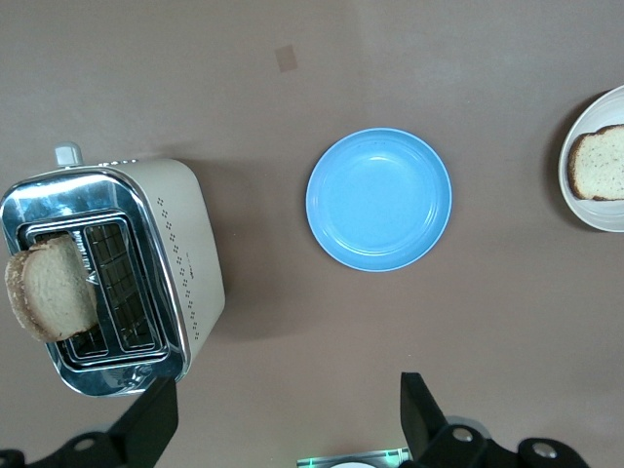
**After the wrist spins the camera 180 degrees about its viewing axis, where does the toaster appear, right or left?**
right

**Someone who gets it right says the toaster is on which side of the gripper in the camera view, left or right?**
left

